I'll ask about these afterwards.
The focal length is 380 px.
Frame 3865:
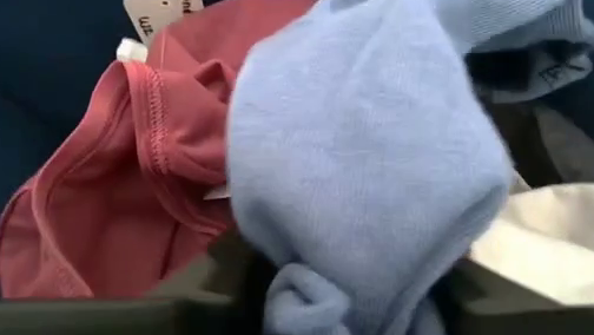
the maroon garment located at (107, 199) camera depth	138 millimetres.
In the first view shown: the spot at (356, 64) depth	81 millimetres.
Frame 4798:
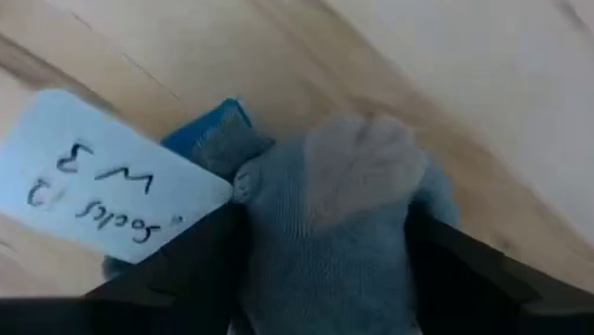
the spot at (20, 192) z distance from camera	77 millimetres.
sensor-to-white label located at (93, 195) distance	82 millimetres.
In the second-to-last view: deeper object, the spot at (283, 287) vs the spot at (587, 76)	The spot at (587, 76).
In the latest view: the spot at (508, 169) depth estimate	111 millimetres.
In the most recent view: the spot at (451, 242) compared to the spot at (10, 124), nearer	The spot at (451, 242).
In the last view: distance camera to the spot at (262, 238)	95 millimetres.
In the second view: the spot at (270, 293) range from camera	94 millimetres.
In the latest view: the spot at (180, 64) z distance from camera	100 millimetres.
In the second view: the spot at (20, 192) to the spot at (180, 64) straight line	48 millimetres.
